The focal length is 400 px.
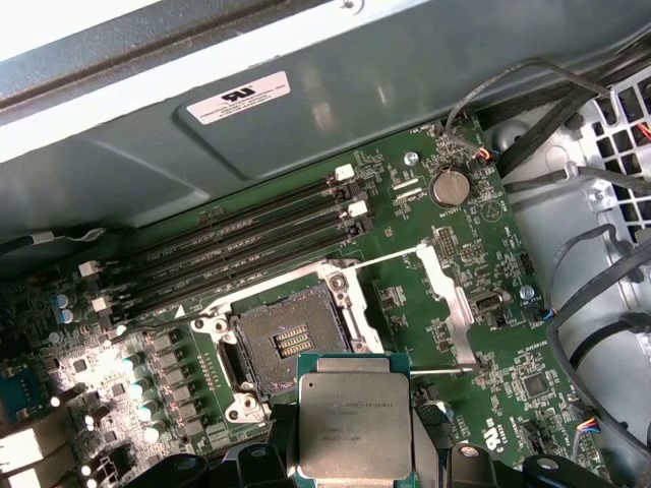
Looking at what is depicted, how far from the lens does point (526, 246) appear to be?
243mm

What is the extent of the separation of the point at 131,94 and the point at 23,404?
224mm

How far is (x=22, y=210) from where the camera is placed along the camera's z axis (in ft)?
0.50

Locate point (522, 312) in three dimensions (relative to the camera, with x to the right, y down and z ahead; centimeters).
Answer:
(11.2, 3.6, 22.8)

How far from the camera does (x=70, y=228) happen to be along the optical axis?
0.20 meters

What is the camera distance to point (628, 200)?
225 millimetres

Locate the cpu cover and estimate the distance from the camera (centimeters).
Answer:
(457, 308), 22.7 centimeters

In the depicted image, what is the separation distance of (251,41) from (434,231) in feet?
0.56

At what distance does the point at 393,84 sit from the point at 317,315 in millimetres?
127

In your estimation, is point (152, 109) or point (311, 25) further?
point (152, 109)

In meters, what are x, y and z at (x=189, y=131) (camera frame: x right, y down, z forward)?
(-0.045, -0.039, 0.132)

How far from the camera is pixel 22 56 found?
0.08 meters

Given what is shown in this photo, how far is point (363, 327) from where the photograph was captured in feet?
0.72

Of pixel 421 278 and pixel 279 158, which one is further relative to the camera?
pixel 421 278

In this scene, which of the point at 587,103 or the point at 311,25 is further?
the point at 587,103

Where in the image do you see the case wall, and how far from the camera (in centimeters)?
(304, 121), 16.2 centimeters

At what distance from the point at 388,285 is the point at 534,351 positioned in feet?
0.30

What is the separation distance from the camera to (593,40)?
192 millimetres

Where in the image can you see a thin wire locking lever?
[393,254]

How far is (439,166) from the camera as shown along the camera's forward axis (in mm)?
228
